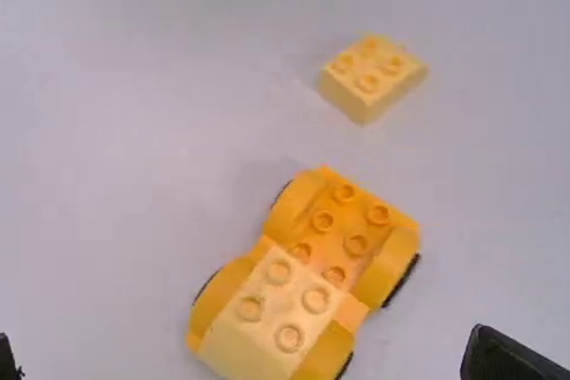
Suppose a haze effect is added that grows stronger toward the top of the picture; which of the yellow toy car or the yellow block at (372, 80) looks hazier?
the yellow block
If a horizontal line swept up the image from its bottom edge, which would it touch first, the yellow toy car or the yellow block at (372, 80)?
the yellow toy car
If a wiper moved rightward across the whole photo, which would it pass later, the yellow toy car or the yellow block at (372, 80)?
the yellow block
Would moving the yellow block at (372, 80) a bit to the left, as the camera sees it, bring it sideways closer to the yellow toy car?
yes
